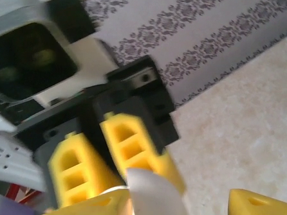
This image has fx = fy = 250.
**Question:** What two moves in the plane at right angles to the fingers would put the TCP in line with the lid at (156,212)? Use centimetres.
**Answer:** left: 1cm, down: 0cm

